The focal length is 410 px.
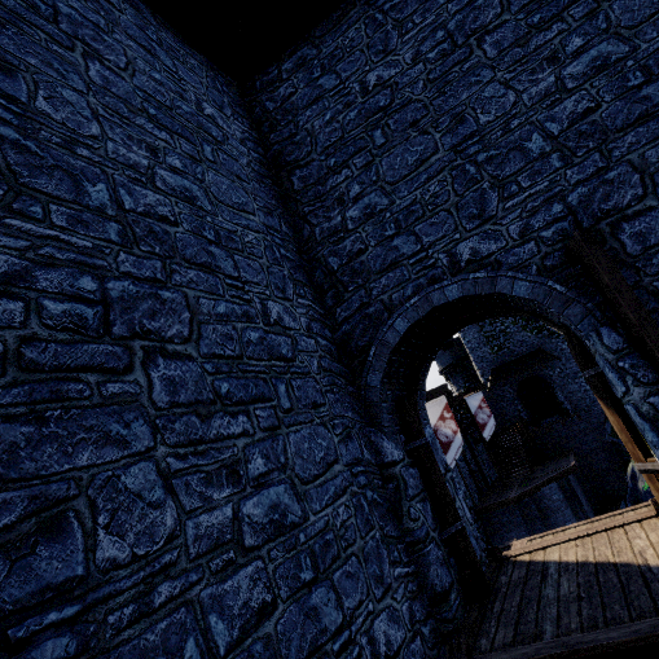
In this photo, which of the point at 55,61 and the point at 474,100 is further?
the point at 474,100

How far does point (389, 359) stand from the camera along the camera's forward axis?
19.2ft

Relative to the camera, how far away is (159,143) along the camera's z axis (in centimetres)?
473

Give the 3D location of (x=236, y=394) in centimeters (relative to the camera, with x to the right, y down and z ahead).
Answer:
(-85, 58, 395)

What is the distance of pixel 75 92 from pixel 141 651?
14.7 feet

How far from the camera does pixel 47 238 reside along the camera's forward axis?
3021 mm

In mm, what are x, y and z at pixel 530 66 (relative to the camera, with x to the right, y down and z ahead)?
(2772, -3639, 5280)

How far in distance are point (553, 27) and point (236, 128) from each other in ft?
16.3

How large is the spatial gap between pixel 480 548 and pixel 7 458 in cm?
667

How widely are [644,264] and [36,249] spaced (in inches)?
227

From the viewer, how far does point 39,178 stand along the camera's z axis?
3.19 meters

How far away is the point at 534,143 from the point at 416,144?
1.67 meters

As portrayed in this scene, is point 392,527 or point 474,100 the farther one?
point 474,100

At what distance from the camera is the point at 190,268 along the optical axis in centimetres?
420

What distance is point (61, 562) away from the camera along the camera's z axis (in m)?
2.31

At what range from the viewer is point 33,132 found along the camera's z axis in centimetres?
332

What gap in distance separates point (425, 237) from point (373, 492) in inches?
136

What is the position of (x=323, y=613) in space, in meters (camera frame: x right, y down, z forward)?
(-0.04, 2.33, 3.66)

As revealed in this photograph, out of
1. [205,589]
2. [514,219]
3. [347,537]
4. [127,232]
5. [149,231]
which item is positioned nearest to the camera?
[205,589]

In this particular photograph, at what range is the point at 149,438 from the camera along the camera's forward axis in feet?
9.91

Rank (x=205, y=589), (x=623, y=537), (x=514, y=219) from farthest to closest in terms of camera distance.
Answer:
(x=623, y=537)
(x=514, y=219)
(x=205, y=589)

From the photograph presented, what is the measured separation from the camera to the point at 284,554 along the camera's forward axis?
3.59 metres

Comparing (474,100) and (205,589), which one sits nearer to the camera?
(205,589)
